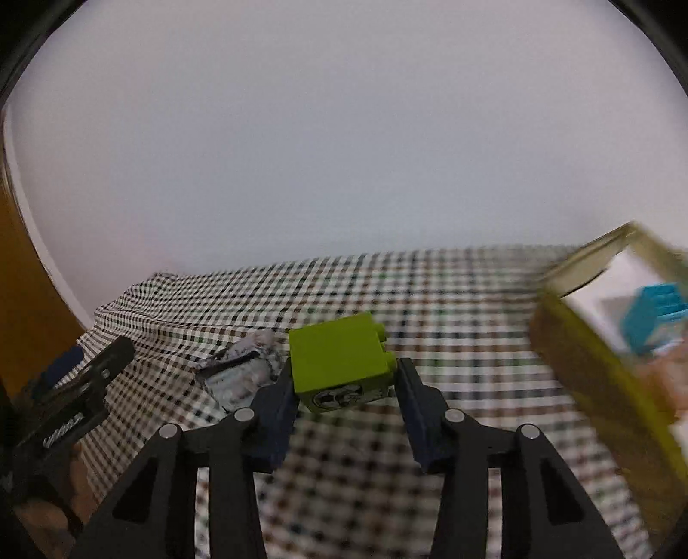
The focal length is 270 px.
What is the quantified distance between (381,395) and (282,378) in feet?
0.150

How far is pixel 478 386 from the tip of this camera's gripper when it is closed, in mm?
80

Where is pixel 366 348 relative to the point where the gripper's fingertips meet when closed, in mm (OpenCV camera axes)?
(6, -15, -24)

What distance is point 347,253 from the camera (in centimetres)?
29.7

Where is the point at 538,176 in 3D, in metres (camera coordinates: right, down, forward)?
(0.184, -0.115, 0.186)

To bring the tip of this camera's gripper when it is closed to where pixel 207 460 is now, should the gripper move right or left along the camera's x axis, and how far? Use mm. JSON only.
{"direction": "left", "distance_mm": 44}

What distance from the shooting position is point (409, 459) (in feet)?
0.384

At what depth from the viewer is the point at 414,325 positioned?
0.188 m

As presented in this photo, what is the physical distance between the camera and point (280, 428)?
75 mm

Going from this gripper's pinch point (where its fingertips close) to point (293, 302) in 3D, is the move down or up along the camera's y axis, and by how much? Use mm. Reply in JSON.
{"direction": "up", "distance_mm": 30}

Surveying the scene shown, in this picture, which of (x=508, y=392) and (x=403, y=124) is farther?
(x=403, y=124)

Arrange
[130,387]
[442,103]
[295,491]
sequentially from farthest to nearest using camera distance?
1. [130,387]
2. [442,103]
3. [295,491]

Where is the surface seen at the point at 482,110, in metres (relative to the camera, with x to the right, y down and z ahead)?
(0.117, -0.160, 0.165)

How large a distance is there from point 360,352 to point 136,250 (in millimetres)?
521

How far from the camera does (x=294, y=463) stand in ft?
0.420

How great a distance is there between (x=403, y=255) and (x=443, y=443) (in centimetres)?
21.3

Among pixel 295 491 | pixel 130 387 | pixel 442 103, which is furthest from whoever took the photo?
pixel 130 387

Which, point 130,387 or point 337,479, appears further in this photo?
point 130,387

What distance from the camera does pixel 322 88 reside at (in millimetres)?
186

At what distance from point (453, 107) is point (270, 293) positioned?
0.251m

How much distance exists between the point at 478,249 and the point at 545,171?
11.2 cm

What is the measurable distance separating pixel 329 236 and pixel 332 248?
16 millimetres

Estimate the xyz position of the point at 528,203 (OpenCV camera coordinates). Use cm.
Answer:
(18.0, -9.2, 20.7)

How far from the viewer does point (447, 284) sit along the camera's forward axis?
0.695ft

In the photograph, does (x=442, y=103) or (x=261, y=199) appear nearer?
(x=442, y=103)

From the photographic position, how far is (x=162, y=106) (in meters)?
0.210

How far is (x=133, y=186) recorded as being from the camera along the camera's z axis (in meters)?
0.301
